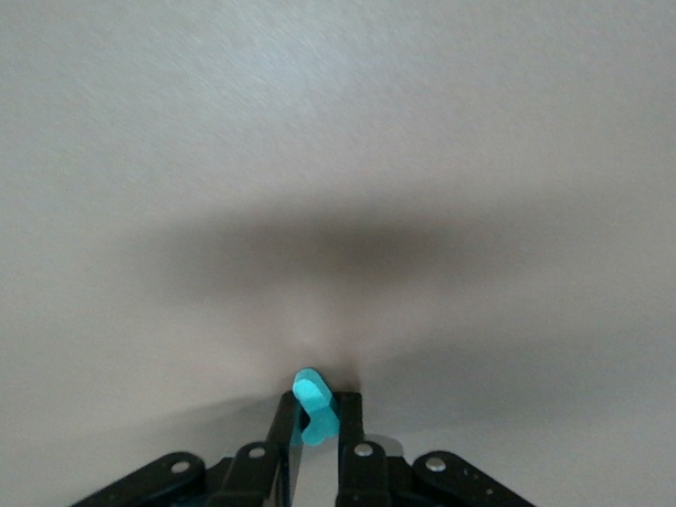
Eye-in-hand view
The scene depth at point (275, 287) is 148 mm.
The scene depth at point (572, 199) is 142 mm.
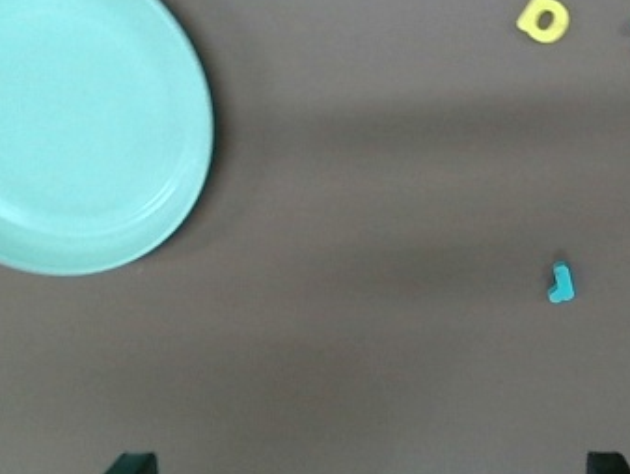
The scene depth at point (125, 299) is 505 mm.
The scene depth at point (297, 325) is 495 mm.
